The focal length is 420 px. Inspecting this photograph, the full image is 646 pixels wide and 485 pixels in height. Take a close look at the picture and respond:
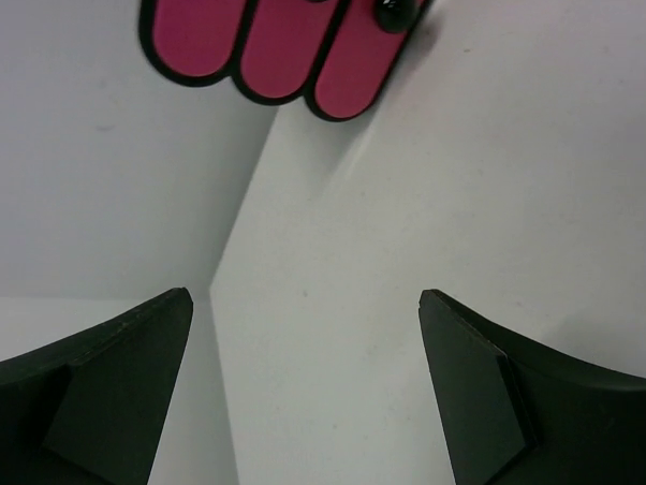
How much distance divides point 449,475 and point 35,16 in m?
0.589

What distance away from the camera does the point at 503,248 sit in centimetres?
22.8

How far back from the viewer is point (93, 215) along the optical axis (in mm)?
661

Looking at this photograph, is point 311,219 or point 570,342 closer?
point 570,342

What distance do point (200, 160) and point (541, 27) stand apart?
51.5cm

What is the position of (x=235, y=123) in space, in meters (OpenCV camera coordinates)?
(-0.126, -0.171, 0.607)

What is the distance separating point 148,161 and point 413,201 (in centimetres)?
46.3

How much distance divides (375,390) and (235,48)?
0.262 metres

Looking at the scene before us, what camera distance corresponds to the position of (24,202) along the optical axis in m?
0.613

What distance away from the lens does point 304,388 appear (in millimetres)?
416

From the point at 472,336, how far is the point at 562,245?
131mm

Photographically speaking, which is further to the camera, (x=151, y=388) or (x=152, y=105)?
(x=152, y=105)

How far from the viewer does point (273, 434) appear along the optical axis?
18.55 inches

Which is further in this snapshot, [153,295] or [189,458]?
[153,295]

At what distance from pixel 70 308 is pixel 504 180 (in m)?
0.787

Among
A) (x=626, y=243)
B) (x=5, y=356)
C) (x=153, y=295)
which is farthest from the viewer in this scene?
(x=153, y=295)

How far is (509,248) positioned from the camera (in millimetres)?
225

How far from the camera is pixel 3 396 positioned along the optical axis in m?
0.061

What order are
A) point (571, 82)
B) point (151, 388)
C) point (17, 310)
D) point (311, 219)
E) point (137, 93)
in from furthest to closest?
point (17, 310) > point (137, 93) > point (311, 219) > point (571, 82) > point (151, 388)

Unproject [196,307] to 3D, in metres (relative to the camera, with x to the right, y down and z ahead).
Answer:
(-0.263, 0.135, 0.868)

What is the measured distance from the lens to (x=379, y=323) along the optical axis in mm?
319

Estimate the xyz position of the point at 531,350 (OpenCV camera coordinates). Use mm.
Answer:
(45, 23, 89)

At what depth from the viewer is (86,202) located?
641 mm
